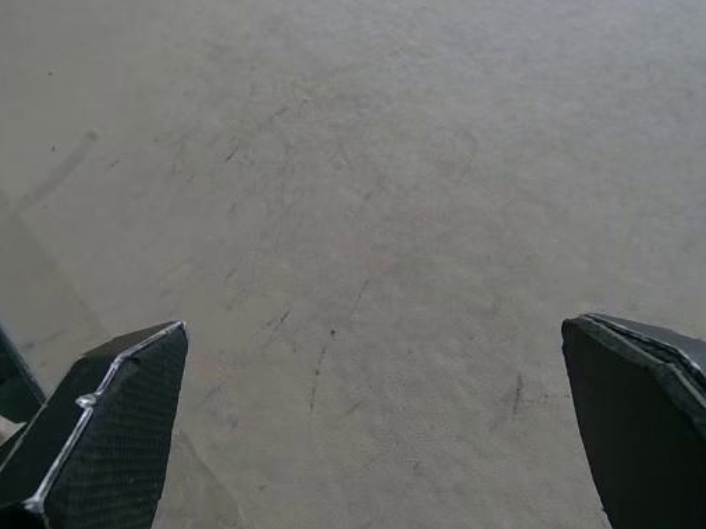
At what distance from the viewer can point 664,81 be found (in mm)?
173

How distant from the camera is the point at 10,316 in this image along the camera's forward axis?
157mm

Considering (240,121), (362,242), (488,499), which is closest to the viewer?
(488,499)

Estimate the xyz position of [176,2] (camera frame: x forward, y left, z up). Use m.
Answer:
(0.215, 0.069, 0.103)

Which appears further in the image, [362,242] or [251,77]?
[251,77]

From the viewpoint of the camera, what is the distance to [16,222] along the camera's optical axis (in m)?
0.173

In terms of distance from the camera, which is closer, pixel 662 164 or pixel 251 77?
pixel 662 164

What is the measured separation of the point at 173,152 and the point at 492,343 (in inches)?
4.63

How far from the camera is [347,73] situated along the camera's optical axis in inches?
7.42

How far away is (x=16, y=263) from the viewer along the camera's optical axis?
16.5 centimetres

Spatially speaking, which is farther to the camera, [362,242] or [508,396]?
[362,242]

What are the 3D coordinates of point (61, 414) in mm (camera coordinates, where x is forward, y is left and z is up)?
(66, 36, -18)

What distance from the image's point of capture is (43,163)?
0.603 feet

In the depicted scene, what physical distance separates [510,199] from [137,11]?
0.163 metres

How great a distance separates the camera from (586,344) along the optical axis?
0.091m

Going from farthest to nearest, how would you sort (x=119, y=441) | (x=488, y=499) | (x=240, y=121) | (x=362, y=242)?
(x=240, y=121), (x=362, y=242), (x=488, y=499), (x=119, y=441)

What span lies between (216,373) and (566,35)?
0.156m

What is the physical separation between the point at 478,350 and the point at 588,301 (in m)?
0.031

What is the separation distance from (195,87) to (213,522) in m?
0.142

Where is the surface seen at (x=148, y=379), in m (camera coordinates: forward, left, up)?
(0.081, 0.031, -0.017)

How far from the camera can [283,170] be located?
0.173 m

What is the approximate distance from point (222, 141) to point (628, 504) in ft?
0.495

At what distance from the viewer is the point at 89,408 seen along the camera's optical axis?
0.066 meters
